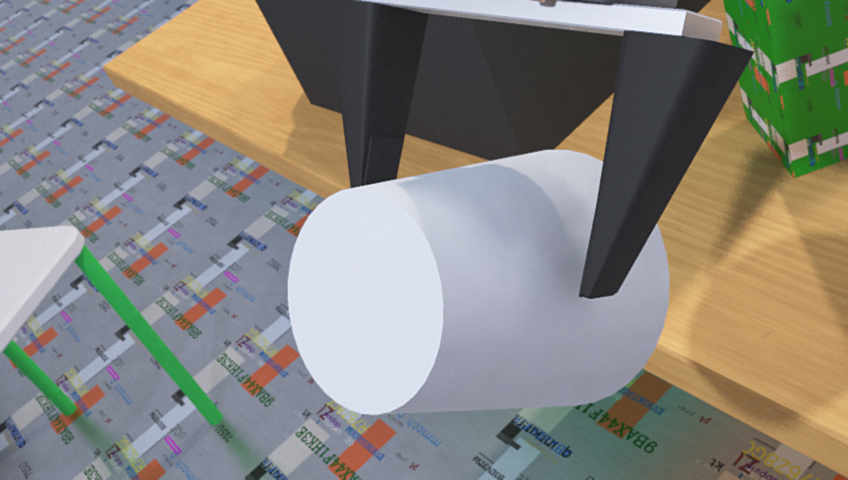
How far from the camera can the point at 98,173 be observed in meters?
2.620

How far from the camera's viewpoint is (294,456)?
4.995 ft

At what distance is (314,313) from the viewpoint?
240 mm

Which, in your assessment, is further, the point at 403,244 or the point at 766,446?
the point at 766,446

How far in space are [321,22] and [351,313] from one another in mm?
472

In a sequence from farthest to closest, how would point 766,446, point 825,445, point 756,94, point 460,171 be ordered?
point 766,446
point 756,94
point 825,445
point 460,171

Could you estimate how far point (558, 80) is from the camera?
0.587 metres

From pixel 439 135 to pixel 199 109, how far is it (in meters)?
0.308

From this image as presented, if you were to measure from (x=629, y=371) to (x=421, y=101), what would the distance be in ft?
1.307

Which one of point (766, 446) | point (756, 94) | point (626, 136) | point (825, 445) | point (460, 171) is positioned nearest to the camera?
point (626, 136)

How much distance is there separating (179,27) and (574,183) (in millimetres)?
883

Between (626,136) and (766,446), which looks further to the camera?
(766,446)

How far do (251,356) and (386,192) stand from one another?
5.205 feet

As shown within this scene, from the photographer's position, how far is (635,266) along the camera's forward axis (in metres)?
0.252

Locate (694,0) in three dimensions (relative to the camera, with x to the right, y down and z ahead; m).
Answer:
(0.193, -0.171, 0.654)

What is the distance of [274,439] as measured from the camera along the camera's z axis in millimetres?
1569

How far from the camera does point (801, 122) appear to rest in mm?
479

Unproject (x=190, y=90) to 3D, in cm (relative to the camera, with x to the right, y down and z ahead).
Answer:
(-22.9, -14.7, 90.0)

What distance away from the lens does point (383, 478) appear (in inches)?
55.84

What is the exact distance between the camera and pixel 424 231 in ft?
0.697

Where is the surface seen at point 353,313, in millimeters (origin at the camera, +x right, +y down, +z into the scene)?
(-18, 18, 229)

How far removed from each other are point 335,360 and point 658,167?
9.3 centimetres

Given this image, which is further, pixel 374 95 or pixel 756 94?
pixel 756 94
